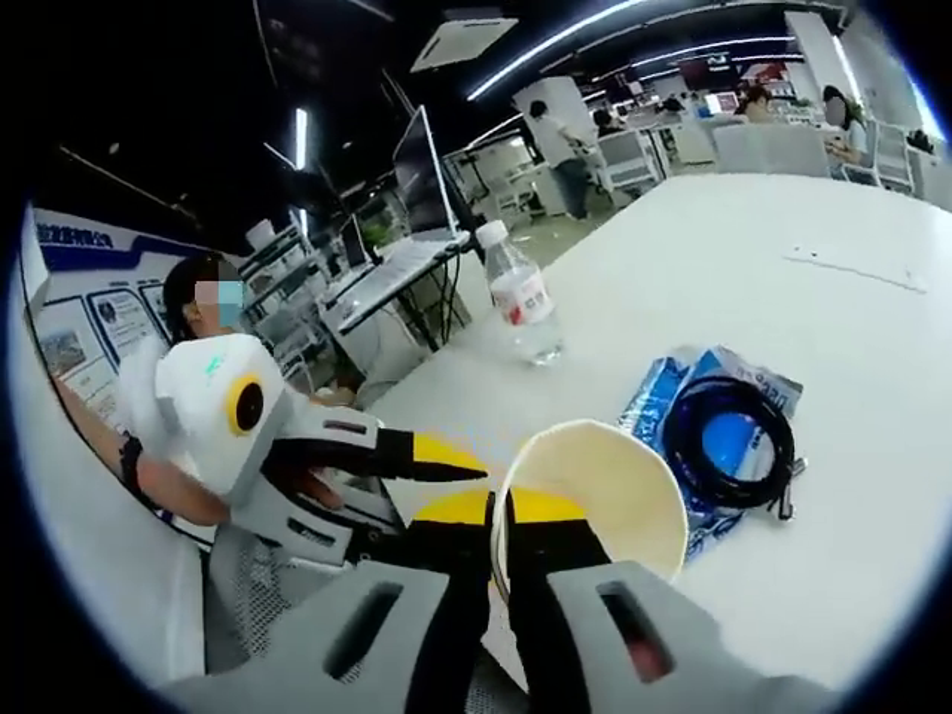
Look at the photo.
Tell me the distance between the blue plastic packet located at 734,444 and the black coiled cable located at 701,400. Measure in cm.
5
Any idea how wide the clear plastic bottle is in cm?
6
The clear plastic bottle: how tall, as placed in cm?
17
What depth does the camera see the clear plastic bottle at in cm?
32
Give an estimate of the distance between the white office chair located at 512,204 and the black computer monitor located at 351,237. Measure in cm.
365
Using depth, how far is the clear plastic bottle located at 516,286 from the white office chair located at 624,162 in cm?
276
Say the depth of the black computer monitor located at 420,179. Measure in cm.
54
